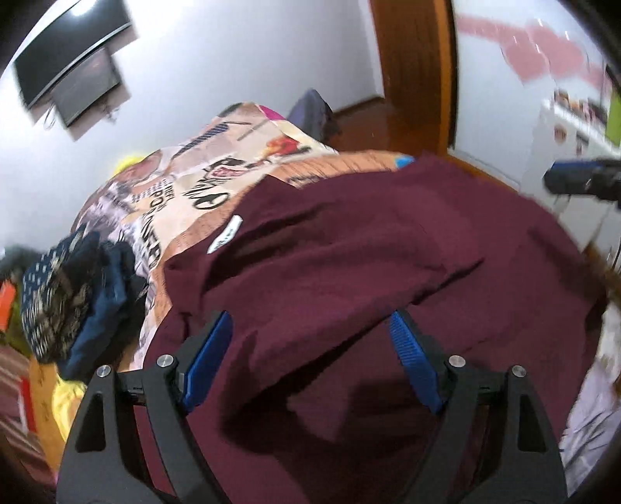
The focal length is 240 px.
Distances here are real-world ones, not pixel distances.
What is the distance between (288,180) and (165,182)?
44.7 centimetres

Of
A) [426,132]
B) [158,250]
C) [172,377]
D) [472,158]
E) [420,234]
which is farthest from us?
[426,132]

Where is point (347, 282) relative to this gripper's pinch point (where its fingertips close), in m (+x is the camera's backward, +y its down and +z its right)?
(-0.022, -0.014, 0.024)

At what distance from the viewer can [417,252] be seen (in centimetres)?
15.4

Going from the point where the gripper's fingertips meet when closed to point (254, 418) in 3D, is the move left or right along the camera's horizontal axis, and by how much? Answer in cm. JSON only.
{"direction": "left", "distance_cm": 3.2}

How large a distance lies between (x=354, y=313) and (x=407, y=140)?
5.147ft

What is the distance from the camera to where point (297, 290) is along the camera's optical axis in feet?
0.510

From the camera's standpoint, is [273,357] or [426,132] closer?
[273,357]

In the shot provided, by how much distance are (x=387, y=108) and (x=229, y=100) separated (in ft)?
4.455

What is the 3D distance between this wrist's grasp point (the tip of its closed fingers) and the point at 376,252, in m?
0.062

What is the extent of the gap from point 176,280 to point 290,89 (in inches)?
64.96

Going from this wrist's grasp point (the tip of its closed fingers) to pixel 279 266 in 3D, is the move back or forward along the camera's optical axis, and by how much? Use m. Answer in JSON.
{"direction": "forward", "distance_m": 0.035}

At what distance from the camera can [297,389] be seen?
116 millimetres

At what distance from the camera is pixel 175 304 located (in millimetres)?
220

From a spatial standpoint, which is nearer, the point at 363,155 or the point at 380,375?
the point at 380,375

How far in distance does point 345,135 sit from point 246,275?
1.645m

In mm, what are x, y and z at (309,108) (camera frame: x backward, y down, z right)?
(-1270, -863, -15)

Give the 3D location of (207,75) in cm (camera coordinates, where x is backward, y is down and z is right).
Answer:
(-101.3, -101.9, -60.7)

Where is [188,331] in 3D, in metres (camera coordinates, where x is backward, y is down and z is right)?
(-0.226, 0.089, -0.134)

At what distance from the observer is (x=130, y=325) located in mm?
282

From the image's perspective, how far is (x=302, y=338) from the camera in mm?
119

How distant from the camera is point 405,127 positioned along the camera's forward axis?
1488 mm

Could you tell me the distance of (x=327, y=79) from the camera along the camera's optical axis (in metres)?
1.503

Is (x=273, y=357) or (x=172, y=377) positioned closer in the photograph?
(x=172, y=377)

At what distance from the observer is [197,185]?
51.0 centimetres

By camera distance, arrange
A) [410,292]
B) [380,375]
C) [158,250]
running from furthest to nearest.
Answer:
[158,250] → [410,292] → [380,375]

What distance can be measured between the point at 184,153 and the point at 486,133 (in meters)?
1.256
